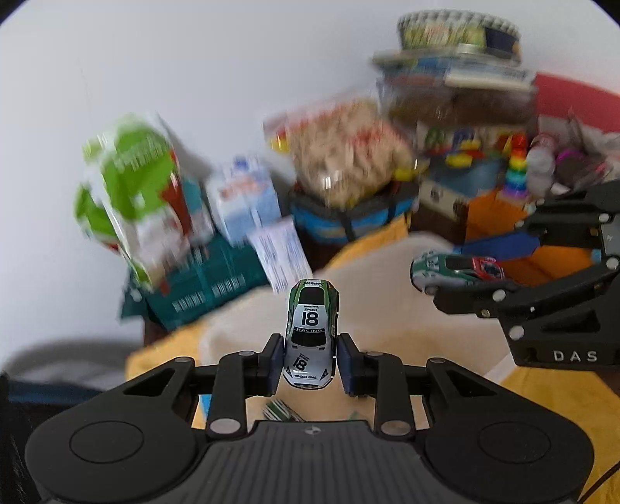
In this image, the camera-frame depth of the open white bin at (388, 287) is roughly 12.4 inches.
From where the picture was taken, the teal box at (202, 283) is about 17.5 inches away.
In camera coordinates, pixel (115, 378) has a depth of 26.9 inches.
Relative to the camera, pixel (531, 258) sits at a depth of 14.2 inches.
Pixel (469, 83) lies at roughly 12.7 inches from the camera.
